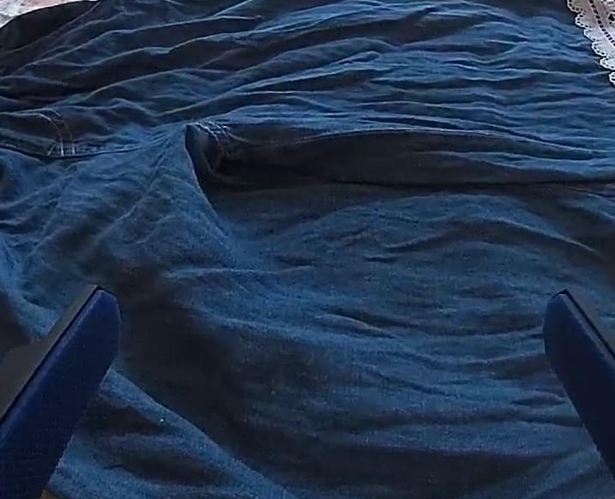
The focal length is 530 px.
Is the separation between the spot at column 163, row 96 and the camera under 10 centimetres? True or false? false
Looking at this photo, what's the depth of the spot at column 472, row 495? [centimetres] 14.8 centimetres
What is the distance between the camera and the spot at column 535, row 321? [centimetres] 18.6 centimetres
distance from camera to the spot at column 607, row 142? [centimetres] 25.4 centimetres
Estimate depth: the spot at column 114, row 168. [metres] 0.243 metres
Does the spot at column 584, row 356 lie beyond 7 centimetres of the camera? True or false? true
